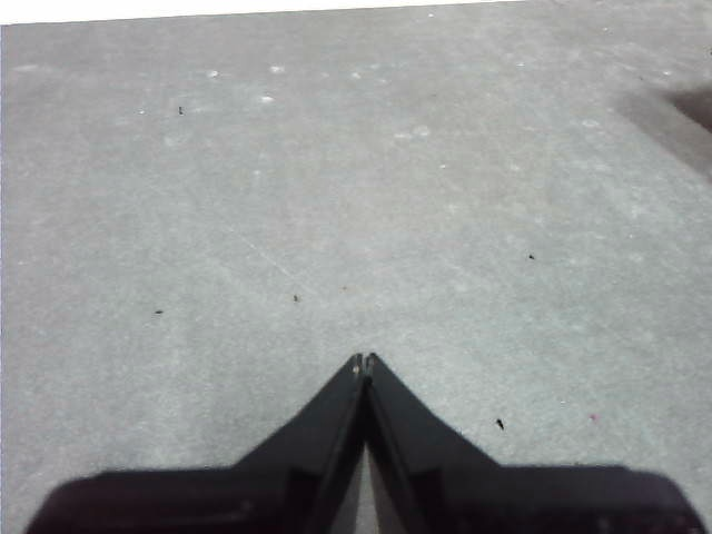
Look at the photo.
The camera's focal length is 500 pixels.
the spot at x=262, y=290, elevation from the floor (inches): 0
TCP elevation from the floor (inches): 4
